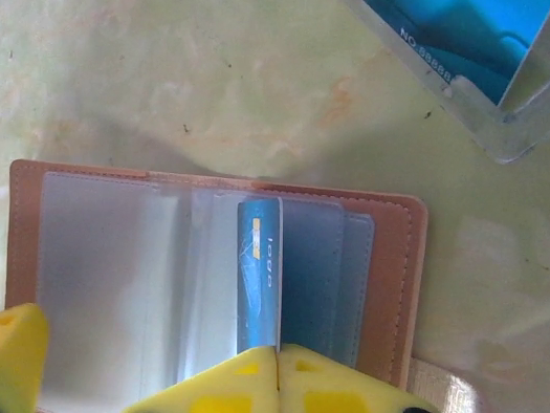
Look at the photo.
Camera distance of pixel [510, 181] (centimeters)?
9 centimeters.
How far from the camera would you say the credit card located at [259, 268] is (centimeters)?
11 centimeters.
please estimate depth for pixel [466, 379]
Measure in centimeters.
10 centimeters.
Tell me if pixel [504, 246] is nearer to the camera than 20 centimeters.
Yep.
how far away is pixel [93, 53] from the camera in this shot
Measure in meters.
0.20 meters.
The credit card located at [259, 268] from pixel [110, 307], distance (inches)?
3 inches.
